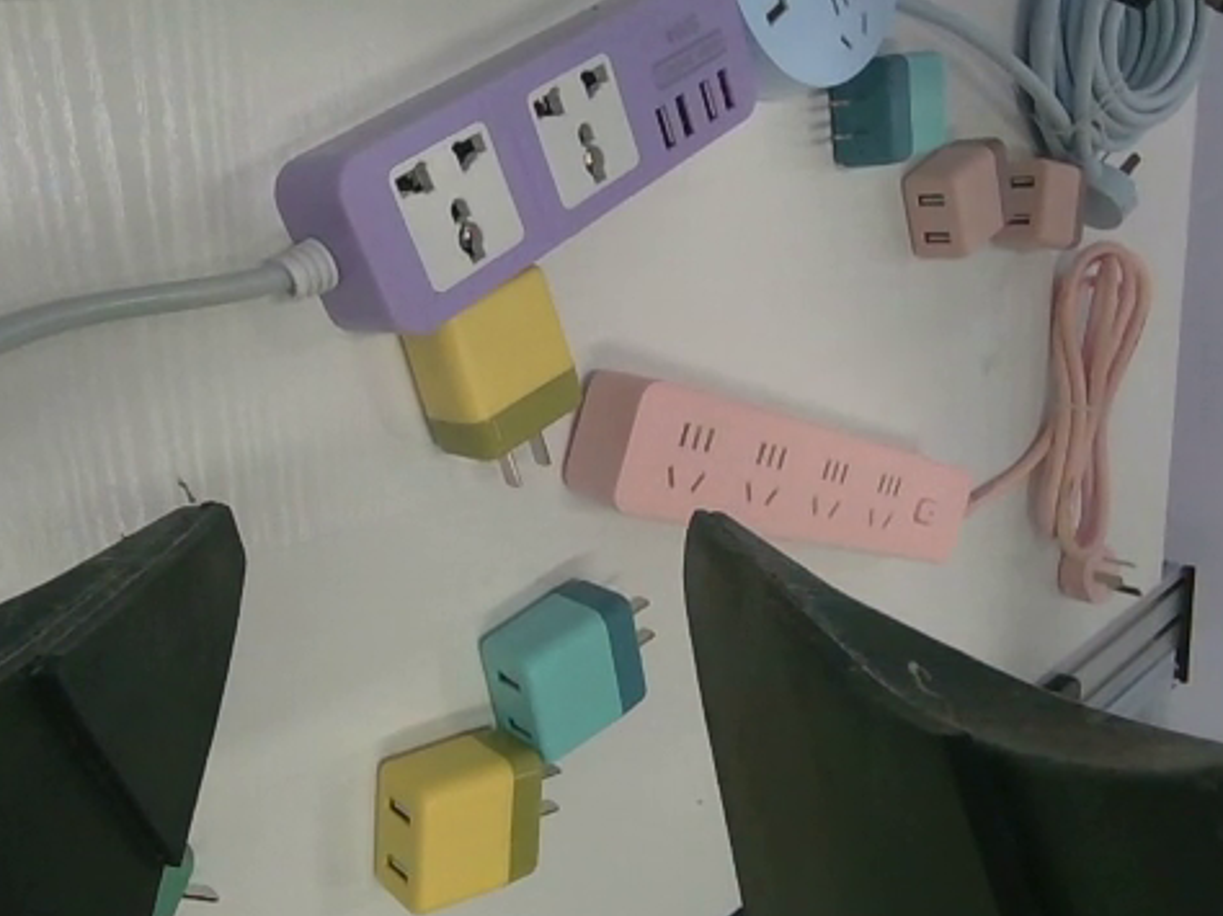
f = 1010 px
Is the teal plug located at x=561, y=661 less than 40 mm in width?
No
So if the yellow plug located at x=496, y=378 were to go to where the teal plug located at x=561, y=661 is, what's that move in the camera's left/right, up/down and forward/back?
20 mm to the right, 85 mm down, 31 mm forward
